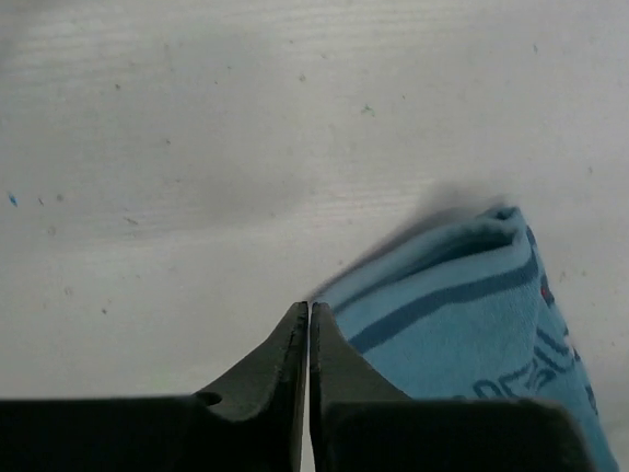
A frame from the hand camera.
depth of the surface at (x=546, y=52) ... 19.6 centimetres
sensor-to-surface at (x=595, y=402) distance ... 28.8 centimetres
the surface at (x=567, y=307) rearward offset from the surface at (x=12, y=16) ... 9.4 centimetres
